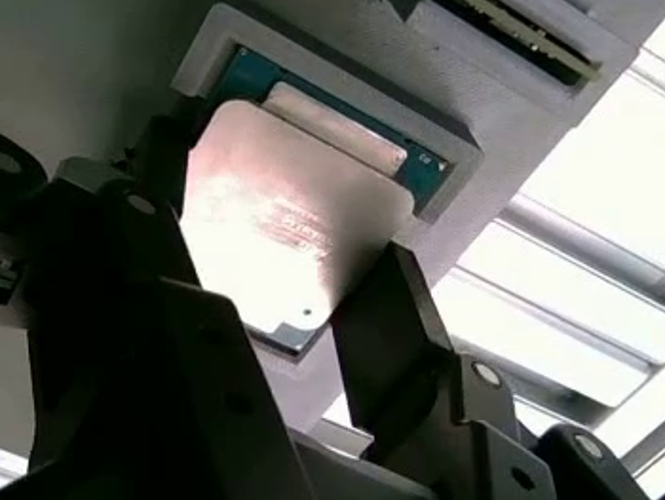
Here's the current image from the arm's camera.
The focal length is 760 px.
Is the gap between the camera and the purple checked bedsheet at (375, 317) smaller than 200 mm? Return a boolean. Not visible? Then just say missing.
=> missing
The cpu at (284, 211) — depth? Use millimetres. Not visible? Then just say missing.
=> around 143 mm
